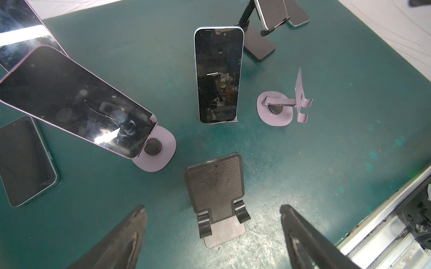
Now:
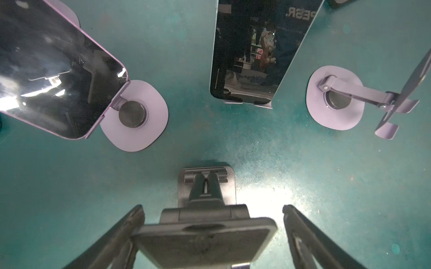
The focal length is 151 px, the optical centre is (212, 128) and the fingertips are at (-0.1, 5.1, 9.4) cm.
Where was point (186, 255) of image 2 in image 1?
[207, 188]
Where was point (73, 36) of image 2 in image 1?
[132, 105]
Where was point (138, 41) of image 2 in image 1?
[148, 102]
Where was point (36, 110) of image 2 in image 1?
[116, 144]
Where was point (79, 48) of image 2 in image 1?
[134, 110]
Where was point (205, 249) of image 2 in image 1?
[216, 179]
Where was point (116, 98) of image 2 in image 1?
[151, 133]
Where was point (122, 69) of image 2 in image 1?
[153, 116]
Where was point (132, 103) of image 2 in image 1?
[152, 139]
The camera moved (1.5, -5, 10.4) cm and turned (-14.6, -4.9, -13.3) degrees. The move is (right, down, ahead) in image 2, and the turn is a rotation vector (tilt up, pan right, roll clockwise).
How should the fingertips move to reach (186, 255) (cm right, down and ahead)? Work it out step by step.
Match in image 1: (207, 188)
Lens distortion: small
Without the rotation = (207, 188) rotated by (14.6, 4.9, 13.3) degrees = (211, 146)
Shift in y = 146 - 255 = -109 px
Pixels from centre = 146 - 128 = 18 px
Depth = (focal length * move down - pixels from centre * move ahead) / shift = (151 * (-5) - 18 * 10.4) / (-109) = (-755 - 187.2) / (-109) = -942.2 / (-109) = 8.6 cm
Right of the camera ≈ -1.5 cm
Down from the camera ≈ 6.8 cm
Offset = (right, down, depth) - fingertips = (-1.5, 6.8, 8.6) - (-0.1, 5.1, 9.4) = (-1.4, 1.7, -0.8) cm
Between the fingers? maybe
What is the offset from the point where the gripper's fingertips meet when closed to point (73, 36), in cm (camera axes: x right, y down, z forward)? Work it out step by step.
Match in image 1: (132, 105)
Lens distortion: small
Without the rotation = (132, 105) rotated by (14.6, 4.9, 13.3) degrees = (154, 47)
Shift in x = 154 - 73 = 81 px
Pixels from centre = 154 - 212 = -58 px
Depth = (focal length * move right - pixels from centre * move ahead) / shift = (151 * 1.5 - (-58) * 10.4) / 81 = (226.5 - (-603.2)) / 81 = 829.7 / 81 = 10.2 cm
Right of the camera ≈ -9.4 cm
Down from the camera ≈ -5.8 cm
Offset = (right, down, depth) - fingertips = (-9.4, -5.8, 10.2) - (-0.1, 5.1, 9.4) = (-9.3, -10.9, 0.8) cm
Between the fingers? no
